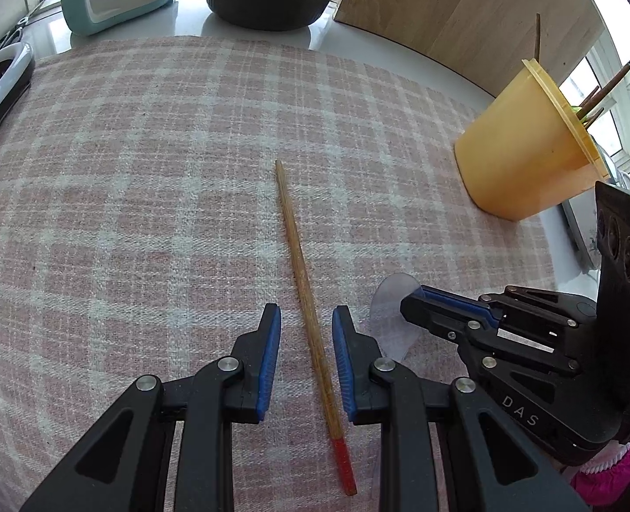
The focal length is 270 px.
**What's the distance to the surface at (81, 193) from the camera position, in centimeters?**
around 12.0 cm

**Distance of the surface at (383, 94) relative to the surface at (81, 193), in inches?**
around 11.3 in

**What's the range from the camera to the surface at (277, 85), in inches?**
around 7.8 in

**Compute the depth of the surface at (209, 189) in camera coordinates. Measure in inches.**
around 6.0 in

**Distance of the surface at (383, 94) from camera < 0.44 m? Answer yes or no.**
yes

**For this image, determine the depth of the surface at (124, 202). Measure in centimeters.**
around 13.1 cm

